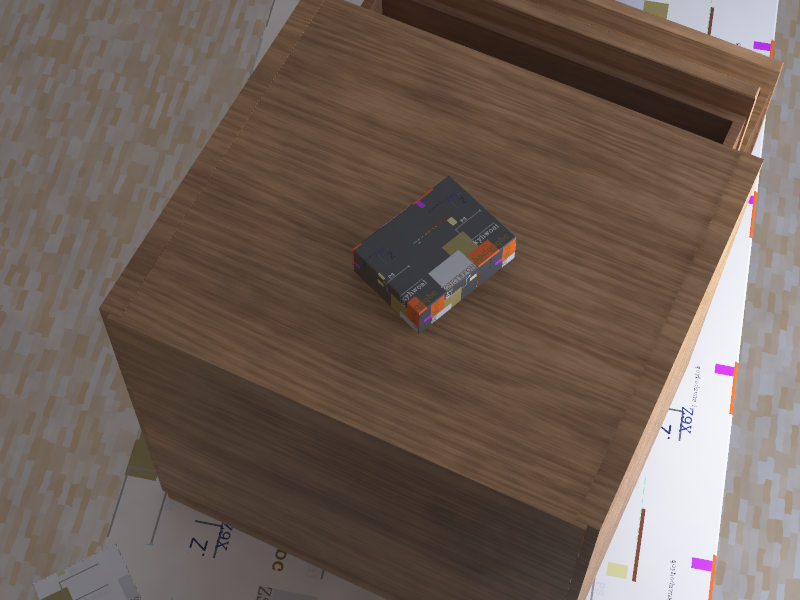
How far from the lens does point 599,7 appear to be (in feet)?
4.737

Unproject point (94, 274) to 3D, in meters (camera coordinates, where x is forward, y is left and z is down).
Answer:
(2.175, 0.426, -0.036)

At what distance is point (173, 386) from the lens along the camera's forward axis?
1.134 meters

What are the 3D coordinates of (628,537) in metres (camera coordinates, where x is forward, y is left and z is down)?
(1.358, -0.199, 0.207)

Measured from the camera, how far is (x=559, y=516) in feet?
3.313

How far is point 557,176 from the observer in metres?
1.136

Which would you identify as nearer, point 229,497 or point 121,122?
point 229,497

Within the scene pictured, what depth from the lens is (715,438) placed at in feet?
4.603

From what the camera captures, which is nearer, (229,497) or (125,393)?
(229,497)

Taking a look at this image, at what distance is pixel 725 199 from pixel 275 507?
43.4 centimetres

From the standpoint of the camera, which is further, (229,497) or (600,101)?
(229,497)

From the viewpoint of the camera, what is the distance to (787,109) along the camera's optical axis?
91.06 inches

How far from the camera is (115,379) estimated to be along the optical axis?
6.879 ft

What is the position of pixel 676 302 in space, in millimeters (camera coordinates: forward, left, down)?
(1086, -192, 2)

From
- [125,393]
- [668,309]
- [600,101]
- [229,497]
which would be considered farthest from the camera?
[125,393]

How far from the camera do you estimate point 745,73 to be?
142.8cm

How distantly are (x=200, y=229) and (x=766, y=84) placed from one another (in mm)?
590

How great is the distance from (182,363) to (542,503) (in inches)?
10.61

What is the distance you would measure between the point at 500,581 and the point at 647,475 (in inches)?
10.73

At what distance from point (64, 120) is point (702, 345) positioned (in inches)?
46.95

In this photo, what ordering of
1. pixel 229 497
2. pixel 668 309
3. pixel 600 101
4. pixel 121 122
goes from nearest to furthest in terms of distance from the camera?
1. pixel 668 309
2. pixel 600 101
3. pixel 229 497
4. pixel 121 122

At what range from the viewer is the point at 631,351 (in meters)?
1.068

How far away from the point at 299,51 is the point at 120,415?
0.990 m
